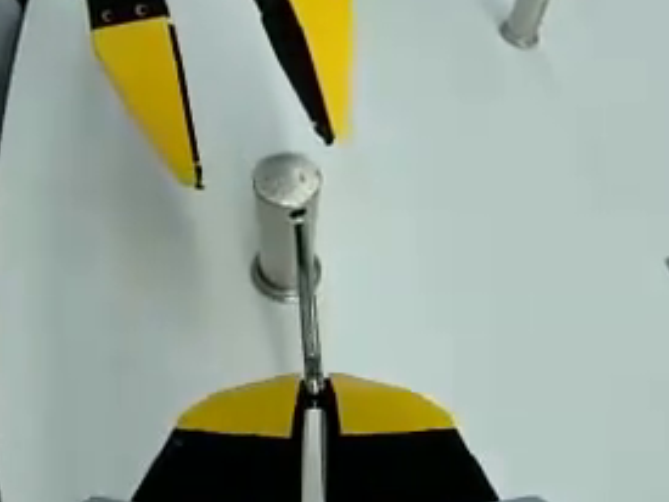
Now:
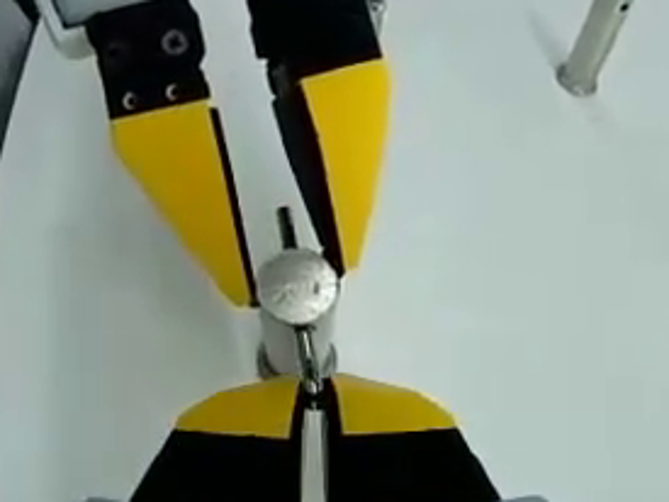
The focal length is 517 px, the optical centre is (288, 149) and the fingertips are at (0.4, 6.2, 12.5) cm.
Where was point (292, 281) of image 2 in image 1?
[283, 175]
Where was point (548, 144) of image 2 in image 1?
[493, 90]
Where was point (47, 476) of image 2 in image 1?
[60, 440]
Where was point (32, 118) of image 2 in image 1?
[29, 89]
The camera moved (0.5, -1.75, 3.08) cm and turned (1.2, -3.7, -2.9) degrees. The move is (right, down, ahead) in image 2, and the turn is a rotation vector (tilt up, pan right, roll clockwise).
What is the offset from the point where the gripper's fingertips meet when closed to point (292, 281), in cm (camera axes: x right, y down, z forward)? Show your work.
Same point in image 1: (283, 175)
Lens distortion: small
With the camera's turn undone = (283, 175) rotated by (-1.2, 3.7, 2.9) degrees = (315, 186)
Disparity in y = 186 - 281 = -95 px
Pixels from centre = 186 - 149 = 37 px
Depth = (focal length * move down - pixels from centre * move ahead) / disparity = (517 * (-1.75) - 37 * 3.08) / (-95) = (-904.75 - 113.96) / (-95) = -1018.71 / (-95) = 10.7 cm
Right of the camera = (x - centre x) * depth / focal length = (292 - 288) * 10.7 / 517 = 0.1 cm
Down from the camera = (y - centre y) * depth / focal length = (281 - 149) * 10.7 / 517 = 2.7 cm
Offset = (right, down, depth) - fingertips = (0.1, 2.7, 10.7) - (0.4, 6.2, 12.5) = (-0.3, -3.5, -1.8) cm
Between the fingers? no
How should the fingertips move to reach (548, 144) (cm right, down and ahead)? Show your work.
Same point in image 1: (493, 90)
Lens distortion: too large to triangulate
Depth ≈ 22.6 cm
Right of the camera ≈ 12.5 cm
Down from the camera ≈ -0.2 cm
Offset = (right, down, depth) - fingertips = (12.5, -0.2, 22.6) - (0.4, 6.2, 12.5) = (12.1, -6.4, 10.1) cm
Between the fingers? no
